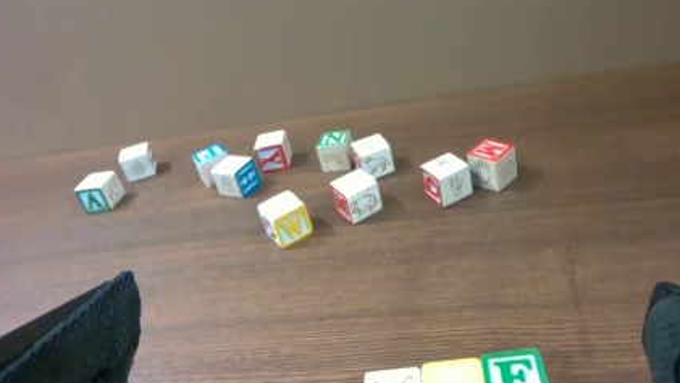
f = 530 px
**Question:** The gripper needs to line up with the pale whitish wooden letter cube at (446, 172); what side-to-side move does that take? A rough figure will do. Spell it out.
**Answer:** right four centimetres

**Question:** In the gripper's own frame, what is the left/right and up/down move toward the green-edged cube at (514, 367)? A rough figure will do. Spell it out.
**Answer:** right six centimetres, down fifteen centimetres

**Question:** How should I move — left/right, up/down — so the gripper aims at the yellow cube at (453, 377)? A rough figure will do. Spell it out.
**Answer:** right three centimetres, down fifteen centimetres

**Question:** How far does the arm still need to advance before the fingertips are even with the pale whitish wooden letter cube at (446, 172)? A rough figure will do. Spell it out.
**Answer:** thirty centimetres

